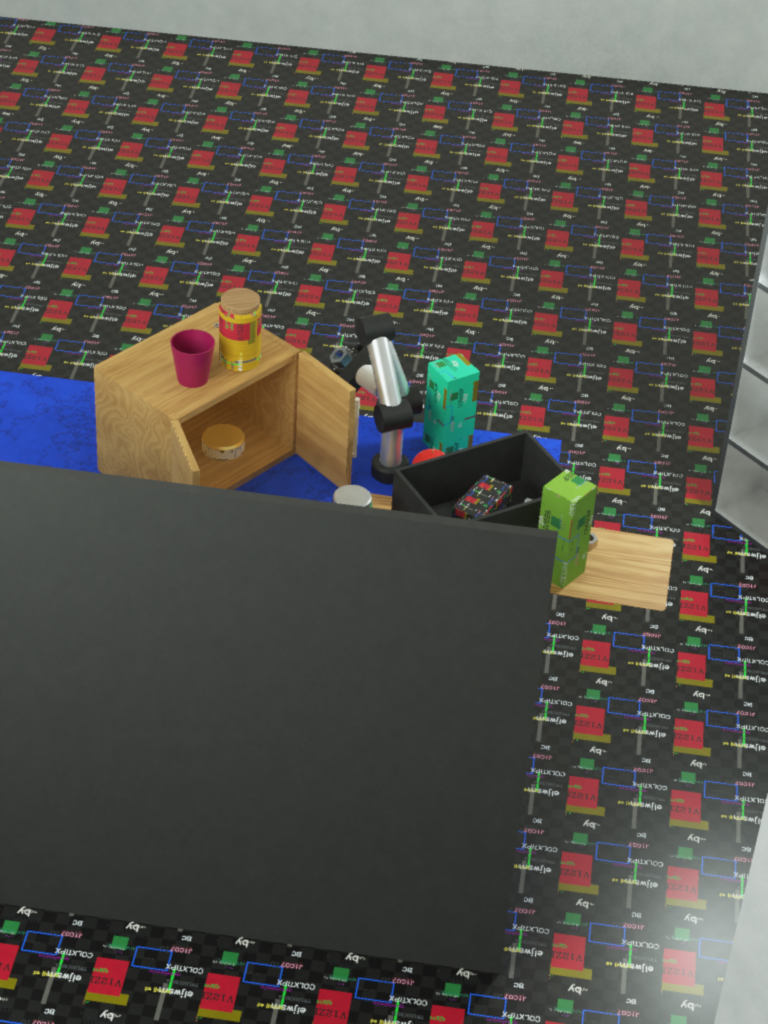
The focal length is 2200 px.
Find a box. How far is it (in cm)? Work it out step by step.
Position in the image: (570, 521)
Edges: (556, 584), (572, 473)
Size in the image = sqrt((572 - 556)**2 + (584 - 473)**2) = 112 px
Real size ~ 22.1 cm
Distance from the camera = focal length * real size / size in the image = 2200 * 22.1 / 112 = 434.1 cm
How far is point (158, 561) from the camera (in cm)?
370.5
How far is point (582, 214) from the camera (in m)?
6.430
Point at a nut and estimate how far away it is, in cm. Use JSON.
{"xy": [340, 357], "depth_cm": 456.1}
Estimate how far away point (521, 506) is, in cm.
414.8
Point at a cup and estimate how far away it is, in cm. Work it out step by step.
Position in the image: (192, 356)
Edges: (192, 329), (192, 387)
Size in the image = 387 - 329 = 58 px
Real size ~ 11.2 cm
Distance from the camera = focal length * real size / size in the image = 2200 * 11.2 / 58 = 424.8 cm
